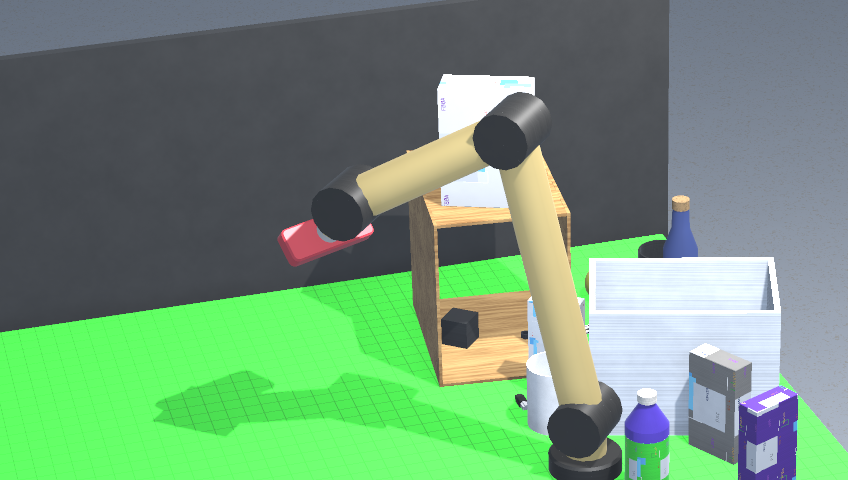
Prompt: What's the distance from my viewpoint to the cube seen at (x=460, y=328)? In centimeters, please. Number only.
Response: 428

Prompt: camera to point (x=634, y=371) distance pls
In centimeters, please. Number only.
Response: 396

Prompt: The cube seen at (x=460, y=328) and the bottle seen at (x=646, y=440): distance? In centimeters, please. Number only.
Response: 59

